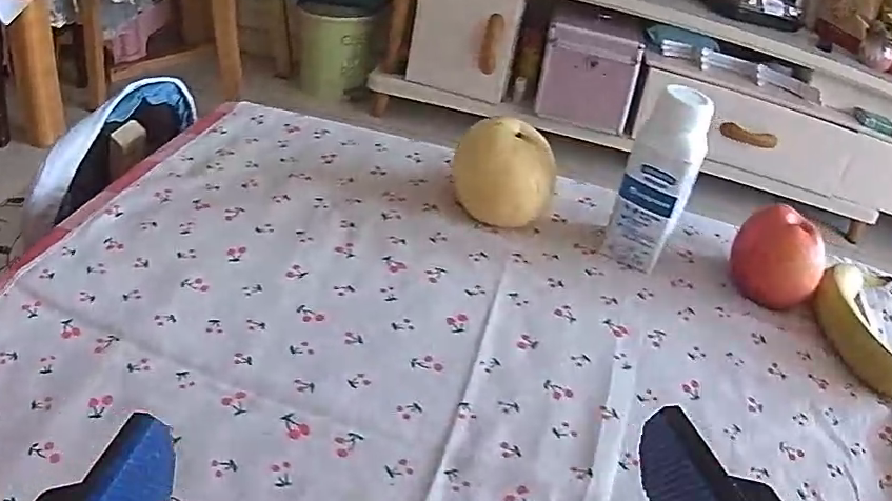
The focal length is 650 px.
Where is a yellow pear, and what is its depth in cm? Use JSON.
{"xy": [502, 168], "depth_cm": 46.0}
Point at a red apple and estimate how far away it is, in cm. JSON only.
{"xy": [776, 256], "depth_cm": 42.6}
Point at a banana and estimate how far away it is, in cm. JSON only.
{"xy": [861, 333], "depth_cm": 38.6}
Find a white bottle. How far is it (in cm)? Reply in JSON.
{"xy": [656, 179], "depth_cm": 42.8}
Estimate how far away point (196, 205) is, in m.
0.472
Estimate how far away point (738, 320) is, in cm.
42.7
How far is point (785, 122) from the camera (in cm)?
131.9
